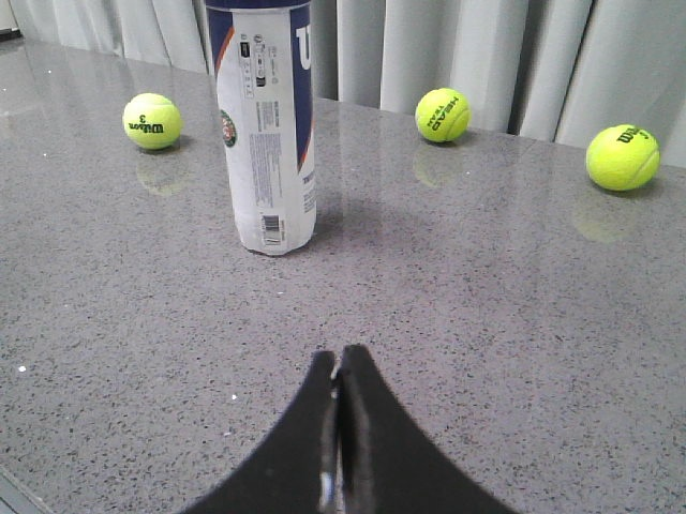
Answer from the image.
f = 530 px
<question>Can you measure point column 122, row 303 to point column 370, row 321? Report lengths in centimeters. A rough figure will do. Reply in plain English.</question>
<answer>Estimated: 20 cm.</answer>
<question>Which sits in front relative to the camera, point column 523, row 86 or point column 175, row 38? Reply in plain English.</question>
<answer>Point column 523, row 86 is the nearer one.</answer>
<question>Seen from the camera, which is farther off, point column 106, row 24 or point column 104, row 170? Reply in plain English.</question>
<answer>Point column 106, row 24, I'd say.</answer>
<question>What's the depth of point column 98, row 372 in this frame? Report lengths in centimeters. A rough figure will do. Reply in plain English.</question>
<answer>Approximately 36 cm.</answer>
